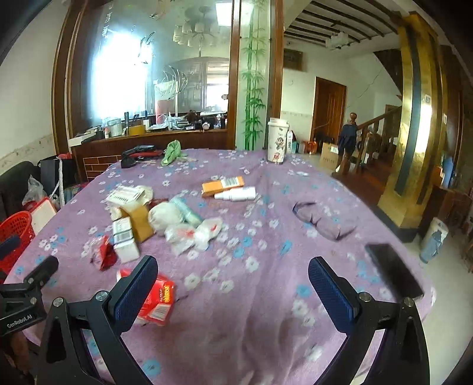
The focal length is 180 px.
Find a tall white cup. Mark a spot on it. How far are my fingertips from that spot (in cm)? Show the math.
Where the fingertips would meet: pixel (234, 254), depth: about 12.9 cm
Tall white cup: pixel (277, 140), depth: about 67.7 cm
Ahead = object depth - fingertip depth = 67.7 - 12.9 = 54.8 cm
Right of the fingertips: about 17.7 cm
Down from the fingertips: about -29.0 cm
Total distance = sqrt(ahead^2 + right^2 + down^2) = sqrt(54.8^2 + 17.7^2 + (-29.0)^2) = 64.5 cm
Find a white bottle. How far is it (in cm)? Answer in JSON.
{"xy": [240, 194], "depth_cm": 43.6}
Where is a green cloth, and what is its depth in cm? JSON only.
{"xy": [171, 151], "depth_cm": 69.6}
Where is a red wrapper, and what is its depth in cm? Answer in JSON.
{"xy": [160, 299], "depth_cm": 19.1}
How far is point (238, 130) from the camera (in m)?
1.116
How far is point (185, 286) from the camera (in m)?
0.227
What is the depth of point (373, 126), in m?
2.198
